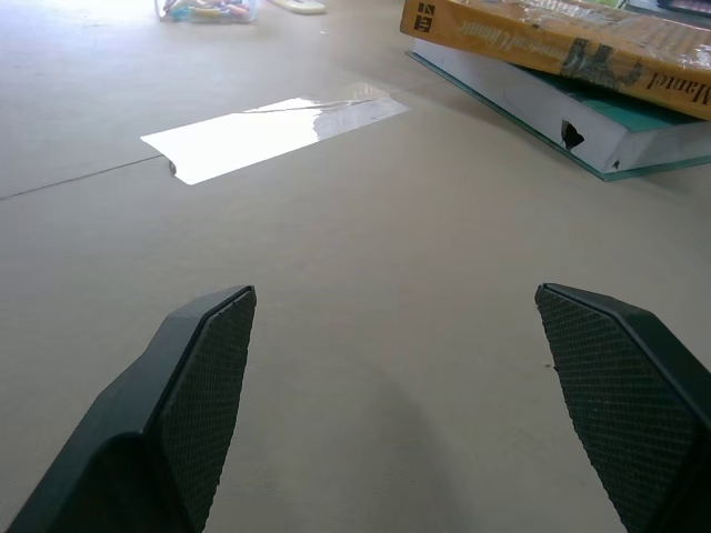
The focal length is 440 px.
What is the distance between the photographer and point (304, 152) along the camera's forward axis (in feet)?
0.78

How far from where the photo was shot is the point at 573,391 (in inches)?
3.45

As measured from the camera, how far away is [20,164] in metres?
0.20

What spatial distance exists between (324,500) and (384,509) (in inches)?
0.57

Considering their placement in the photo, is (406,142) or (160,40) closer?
(406,142)

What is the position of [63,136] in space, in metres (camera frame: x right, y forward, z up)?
(-0.148, 0.220, 0.067)

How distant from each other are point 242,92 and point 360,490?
0.26 meters

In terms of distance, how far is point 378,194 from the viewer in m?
0.21

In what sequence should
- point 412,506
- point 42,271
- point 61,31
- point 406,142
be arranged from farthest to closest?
point 61,31 → point 406,142 → point 42,271 → point 412,506

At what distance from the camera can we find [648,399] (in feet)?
0.22

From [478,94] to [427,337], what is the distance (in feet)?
0.85

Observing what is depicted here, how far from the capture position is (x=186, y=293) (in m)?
0.15

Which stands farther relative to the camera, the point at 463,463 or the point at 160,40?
the point at 160,40

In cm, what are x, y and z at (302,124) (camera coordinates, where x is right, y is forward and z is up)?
(-3.1, 26.2, 8.6)

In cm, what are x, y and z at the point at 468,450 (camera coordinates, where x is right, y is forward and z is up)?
(3.1, 11.8, -4.9)

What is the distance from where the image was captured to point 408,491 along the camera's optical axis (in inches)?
4.27

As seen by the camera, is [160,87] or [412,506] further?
[160,87]

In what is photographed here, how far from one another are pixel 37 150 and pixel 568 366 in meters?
0.24

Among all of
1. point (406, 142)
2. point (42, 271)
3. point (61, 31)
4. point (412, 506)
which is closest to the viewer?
point (412, 506)

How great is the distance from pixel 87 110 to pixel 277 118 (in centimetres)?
10.6

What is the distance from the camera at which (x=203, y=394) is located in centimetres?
7.1

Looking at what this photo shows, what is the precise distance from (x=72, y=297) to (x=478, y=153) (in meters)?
0.22

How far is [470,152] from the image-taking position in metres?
0.27
